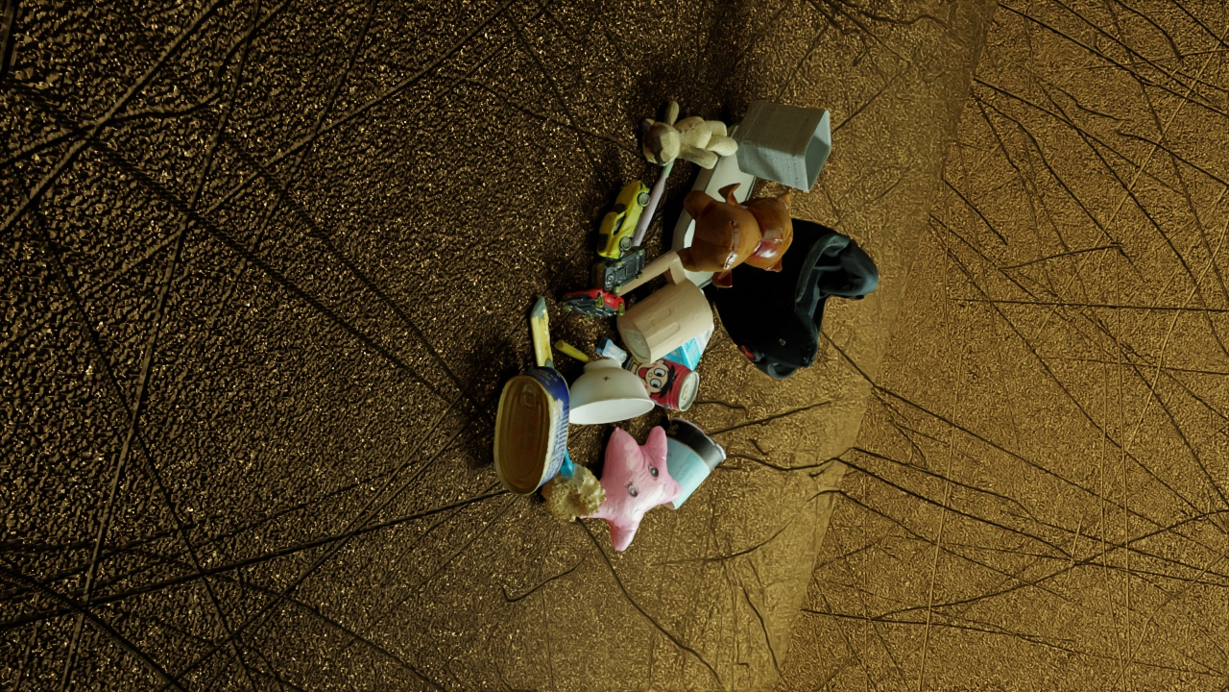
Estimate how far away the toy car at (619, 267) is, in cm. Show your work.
Opposite edges: (591, 278), (645, 258)
Physical span parallel to the image plane ~ 7.3 cm
Span in pixels = sqrt((645 - 591)**2 + (278 - 258)**2) = 58 px
Focal length ~ 880 px
Depth = focal length * physical span / span in pixels = 880 * 7.3 / 58 = 110.8 cm
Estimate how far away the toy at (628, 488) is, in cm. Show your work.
Opposite edges: (655, 426), (621, 551)
Physical span parallel to the image plane ~ 19.0 cm
Span in pixels = sqrt((655 - 621)**2 + (551 - 426)**2) = 130 px
Depth = focal length * physical span / span in pixels = 880 * 19.0 / 130 = 128.6 cm
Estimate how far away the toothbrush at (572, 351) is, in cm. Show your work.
Opposite edges: (553, 344), (627, 354)
Physical span parallel to the image plane ~ 9.7 cm
Span in pixels = sqrt((627 - 553)**2 + (354 - 344)**2) = 75 px
Depth = focal length * physical span / span in pixels = 880 * 9.7 / 75 = 113.8 cm
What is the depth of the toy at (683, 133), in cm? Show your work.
Opposite edges: (640, 136), (736, 142)
Physical span parallel to the image plane ~ 12.4 cm
Span in pixels = sqrt((736 - 640)**2 + (142 - 136)**2) = 96 px
Depth = focal length * physical span / span in pixels = 880 * 12.4 / 96 = 113.7 cm
